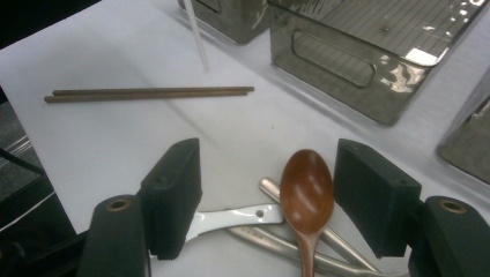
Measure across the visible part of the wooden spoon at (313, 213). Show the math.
Real span ~ 3.5 cm
Edge pixels: (283, 213), (331, 213)
Span in pixels = 331 - 283 = 48 px
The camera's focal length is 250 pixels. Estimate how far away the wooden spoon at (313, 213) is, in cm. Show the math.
Depth = focal length * real span / span in pixels = 250 * 3.5 / 48 = 18.2 cm
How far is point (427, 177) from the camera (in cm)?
20.7
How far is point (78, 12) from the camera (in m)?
0.430
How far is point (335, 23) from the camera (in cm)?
31.9
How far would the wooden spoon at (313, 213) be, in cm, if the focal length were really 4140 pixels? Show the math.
Depth = focal length * real span / span in pixels = 4140 * 3.5 / 48 = 301.9 cm
